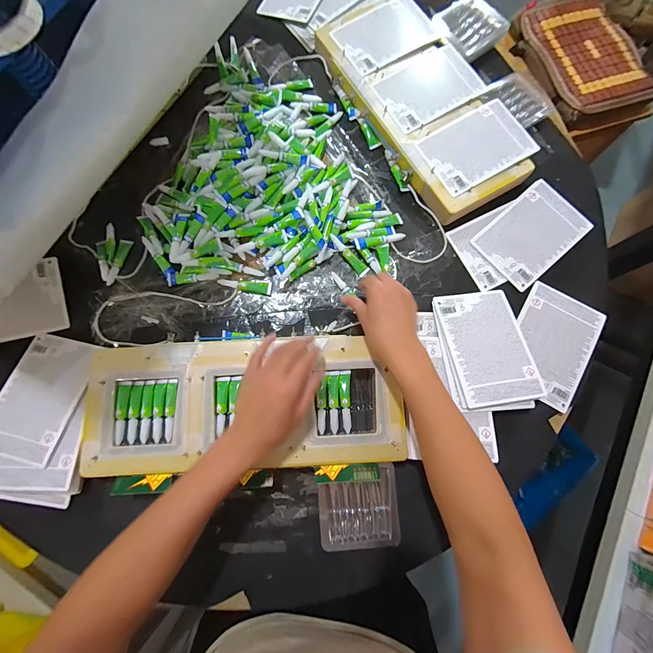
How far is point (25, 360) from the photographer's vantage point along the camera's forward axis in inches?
18.46

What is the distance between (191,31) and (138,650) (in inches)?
40.44

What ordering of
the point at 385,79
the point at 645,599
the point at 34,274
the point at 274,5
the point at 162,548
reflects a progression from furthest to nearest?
the point at 274,5, the point at 385,79, the point at 34,274, the point at 645,599, the point at 162,548

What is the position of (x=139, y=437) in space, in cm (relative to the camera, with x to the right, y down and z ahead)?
(-25.0, 14.8, 42.7)

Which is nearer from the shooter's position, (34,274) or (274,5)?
(34,274)

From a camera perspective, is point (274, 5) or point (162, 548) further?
point (274, 5)

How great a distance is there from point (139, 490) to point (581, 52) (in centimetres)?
129.2

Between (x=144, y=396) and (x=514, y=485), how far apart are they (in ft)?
1.73

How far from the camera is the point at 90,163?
38.9 cm

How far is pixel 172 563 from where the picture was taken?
0.32 meters

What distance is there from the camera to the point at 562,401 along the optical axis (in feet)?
1.53

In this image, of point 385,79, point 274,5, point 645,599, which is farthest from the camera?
point 274,5

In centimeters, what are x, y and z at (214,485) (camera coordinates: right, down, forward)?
(-11.6, 16.5, 33.1)

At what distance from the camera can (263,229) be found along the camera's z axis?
0.49 meters

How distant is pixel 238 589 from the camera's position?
424mm

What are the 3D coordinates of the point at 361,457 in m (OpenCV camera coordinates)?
(0.046, 0.171, 0.417)

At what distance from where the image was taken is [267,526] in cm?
43.4

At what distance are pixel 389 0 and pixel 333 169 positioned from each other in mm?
350

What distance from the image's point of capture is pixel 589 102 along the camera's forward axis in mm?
752

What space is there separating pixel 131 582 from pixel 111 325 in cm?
34.8

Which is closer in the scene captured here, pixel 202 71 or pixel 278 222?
pixel 278 222

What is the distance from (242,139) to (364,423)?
1.641ft

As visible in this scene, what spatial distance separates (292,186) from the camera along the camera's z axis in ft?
1.67
